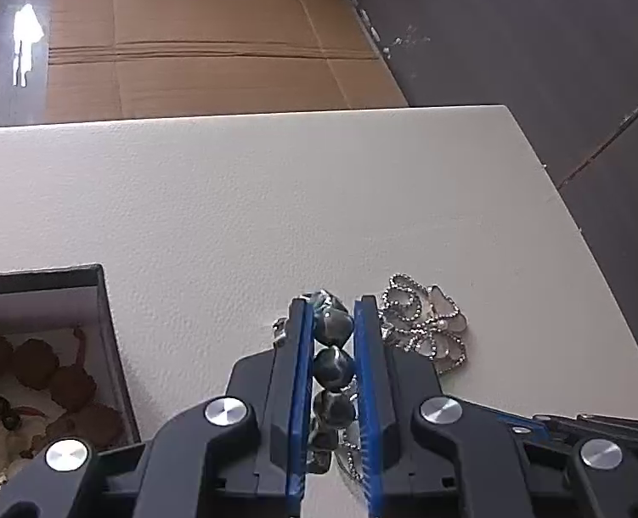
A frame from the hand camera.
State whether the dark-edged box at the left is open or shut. Open
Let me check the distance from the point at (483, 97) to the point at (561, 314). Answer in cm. ~63.9cm
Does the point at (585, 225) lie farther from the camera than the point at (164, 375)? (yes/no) Yes
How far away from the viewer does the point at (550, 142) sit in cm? ~73.5cm
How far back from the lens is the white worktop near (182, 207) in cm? ~25.3cm
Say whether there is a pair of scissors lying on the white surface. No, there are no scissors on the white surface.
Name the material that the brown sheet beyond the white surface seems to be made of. It seems to be made of cardboard.
